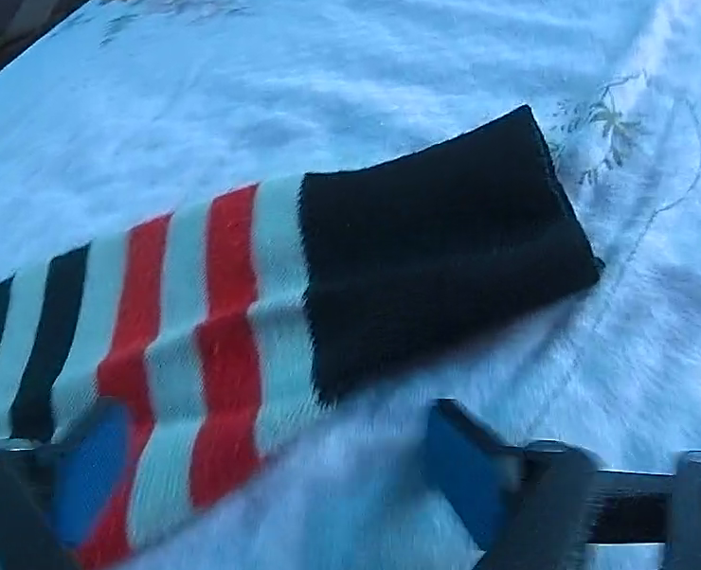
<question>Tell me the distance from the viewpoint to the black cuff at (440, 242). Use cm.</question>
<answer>About 18.1 cm from the camera.</answer>
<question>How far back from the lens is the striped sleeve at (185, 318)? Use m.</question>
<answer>It's roughly 0.195 m from the lens.</answer>
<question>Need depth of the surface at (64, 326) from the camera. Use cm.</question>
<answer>About 21.3 cm from the camera.</answer>
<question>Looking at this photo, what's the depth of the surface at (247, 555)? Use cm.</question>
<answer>The camera is 15.1 cm from the surface at (247, 555).</answer>
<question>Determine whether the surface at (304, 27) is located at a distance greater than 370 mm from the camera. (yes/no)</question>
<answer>No</answer>
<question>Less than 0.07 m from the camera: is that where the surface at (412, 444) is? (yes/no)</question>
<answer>No</answer>
